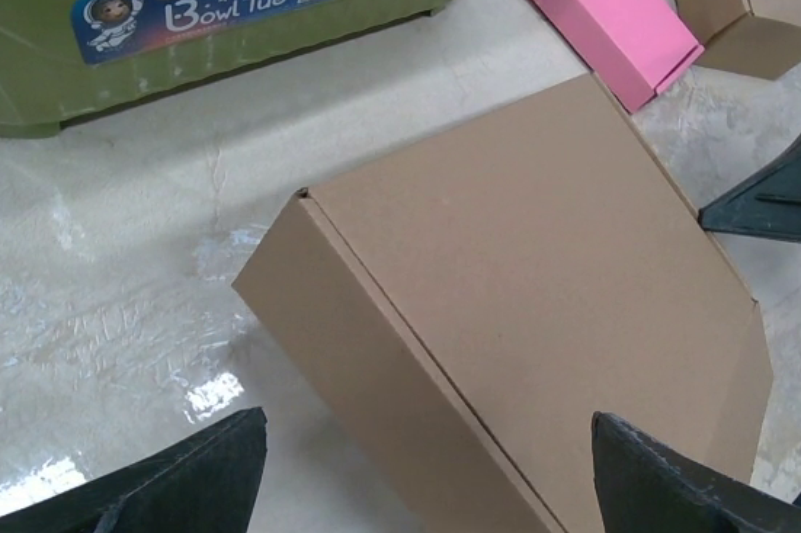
- how far do I still have to push forward to be even with the green tub at pixel (77, 47)
I need it in mm. Just the number.
= 144
- What is the distance that the fingertips are from the pink block at pixel (617, 19) in mm? Just the number.
= 391
- What's the distance from the claw tips to the box at pixel (510, 276) in mm? Just the number.
= 92
- Is the gripper currently to the right of the green tub at pixel (77, 47), so that it must move left? True or false?
= true
